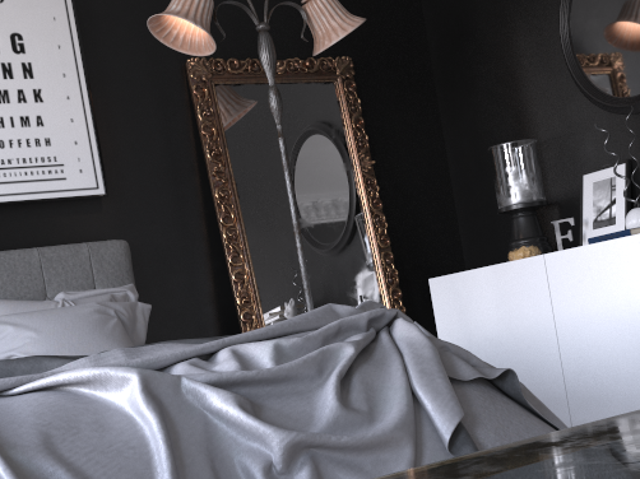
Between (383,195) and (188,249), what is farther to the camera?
(383,195)

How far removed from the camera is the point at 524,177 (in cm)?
579

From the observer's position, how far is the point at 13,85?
548 cm

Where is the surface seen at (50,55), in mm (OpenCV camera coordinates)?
(-1266, -860, 5591)

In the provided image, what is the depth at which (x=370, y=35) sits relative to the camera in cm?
658

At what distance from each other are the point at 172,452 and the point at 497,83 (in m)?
4.05

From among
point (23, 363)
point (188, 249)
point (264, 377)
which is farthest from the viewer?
point (188, 249)

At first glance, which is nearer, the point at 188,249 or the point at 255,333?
the point at 255,333

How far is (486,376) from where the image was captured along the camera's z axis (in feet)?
10.5

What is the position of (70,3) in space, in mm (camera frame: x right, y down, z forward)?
(-1184, -1122, 5681)

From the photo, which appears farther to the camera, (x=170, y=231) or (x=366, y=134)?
(x=366, y=134)

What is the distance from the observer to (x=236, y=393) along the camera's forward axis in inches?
116

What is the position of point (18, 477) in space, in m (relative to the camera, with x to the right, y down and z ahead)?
(-0.67, 0.53, 2.53)

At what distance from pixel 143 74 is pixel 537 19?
2034 mm

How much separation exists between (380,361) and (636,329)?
188 cm

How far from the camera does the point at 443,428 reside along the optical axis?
2.93 meters

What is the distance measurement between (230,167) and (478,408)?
306 centimetres

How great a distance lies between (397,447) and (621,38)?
317 cm

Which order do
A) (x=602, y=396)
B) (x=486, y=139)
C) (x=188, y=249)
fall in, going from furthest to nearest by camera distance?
(x=486, y=139) → (x=188, y=249) → (x=602, y=396)

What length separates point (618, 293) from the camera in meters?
4.68

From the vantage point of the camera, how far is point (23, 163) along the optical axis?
544 centimetres

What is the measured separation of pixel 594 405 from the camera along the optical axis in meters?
4.86

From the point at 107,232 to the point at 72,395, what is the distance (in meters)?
2.84
